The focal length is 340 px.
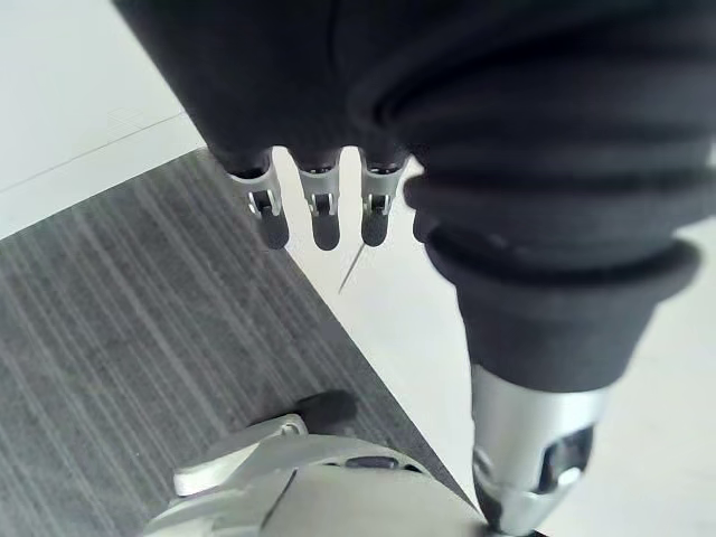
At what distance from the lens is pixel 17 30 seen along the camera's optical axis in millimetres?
342

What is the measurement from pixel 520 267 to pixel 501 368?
0.88 inches

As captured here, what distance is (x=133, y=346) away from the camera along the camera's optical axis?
53.4 centimetres

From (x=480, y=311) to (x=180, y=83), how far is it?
0.07 m

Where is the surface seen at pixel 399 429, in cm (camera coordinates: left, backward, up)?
(-5.4, -58.9, -25.9)

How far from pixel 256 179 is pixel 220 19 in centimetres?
9.8

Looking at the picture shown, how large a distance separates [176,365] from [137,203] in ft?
0.94

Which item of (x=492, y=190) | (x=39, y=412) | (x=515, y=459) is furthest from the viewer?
(x=39, y=412)

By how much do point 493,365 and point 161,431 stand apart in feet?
1.97

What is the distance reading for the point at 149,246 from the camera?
22.75 inches

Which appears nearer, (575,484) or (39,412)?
(575,484)

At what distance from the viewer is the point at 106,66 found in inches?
17.45

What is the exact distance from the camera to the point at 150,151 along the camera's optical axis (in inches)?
24.16

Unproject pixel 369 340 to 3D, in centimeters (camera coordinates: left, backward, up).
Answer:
(-0.2, -58.9, -10.7)

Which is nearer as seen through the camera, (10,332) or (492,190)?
(492,190)

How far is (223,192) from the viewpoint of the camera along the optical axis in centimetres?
62.4

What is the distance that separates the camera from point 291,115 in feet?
0.22

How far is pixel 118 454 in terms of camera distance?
19.38 inches

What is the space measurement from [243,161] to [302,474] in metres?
0.10

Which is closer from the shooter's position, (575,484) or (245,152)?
(245,152)

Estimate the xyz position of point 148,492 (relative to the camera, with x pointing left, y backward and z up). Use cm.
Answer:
(31.7, -48.8, -30.7)

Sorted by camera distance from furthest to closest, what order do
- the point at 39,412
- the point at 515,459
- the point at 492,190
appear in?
1. the point at 39,412
2. the point at 515,459
3. the point at 492,190

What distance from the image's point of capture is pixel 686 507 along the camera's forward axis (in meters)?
0.20
